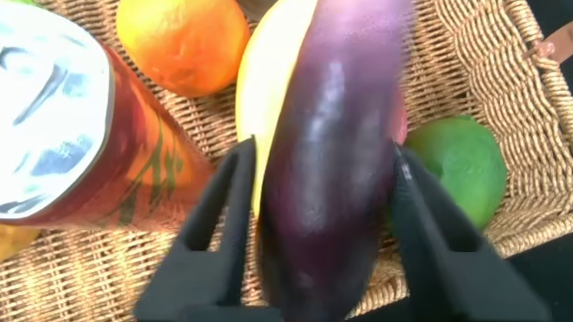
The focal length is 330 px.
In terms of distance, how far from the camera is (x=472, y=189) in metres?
0.17

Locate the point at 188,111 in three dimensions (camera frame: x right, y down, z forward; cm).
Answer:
(-7.0, -3.5, 23.3)

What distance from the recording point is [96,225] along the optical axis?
105 mm

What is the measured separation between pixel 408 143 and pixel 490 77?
0.09m

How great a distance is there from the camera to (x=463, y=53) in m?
0.24

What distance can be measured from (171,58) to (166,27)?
16 millimetres

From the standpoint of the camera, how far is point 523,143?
0.21m

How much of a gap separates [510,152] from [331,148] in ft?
0.62

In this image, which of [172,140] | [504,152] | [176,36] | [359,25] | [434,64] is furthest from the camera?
[434,64]

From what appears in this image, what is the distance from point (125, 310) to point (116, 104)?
0.18 meters

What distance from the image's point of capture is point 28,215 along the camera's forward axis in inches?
2.95

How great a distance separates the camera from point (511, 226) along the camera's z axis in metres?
0.18

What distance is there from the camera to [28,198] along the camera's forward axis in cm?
7.4

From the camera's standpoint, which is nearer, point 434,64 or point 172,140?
point 172,140

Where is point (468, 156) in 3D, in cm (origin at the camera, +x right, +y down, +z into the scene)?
(9.9, -0.3, 17.3)

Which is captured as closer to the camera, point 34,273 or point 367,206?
point 367,206

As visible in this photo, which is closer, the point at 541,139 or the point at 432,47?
the point at 541,139

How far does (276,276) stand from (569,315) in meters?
0.24

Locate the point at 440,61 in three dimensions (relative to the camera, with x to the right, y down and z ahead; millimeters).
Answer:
(121, -78, 250)

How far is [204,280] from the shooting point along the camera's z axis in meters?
0.07

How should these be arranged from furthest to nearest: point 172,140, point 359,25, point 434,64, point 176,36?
point 434,64, point 176,36, point 172,140, point 359,25

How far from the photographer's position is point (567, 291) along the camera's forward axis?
0.742 feet

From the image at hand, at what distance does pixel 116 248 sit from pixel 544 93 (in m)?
0.29
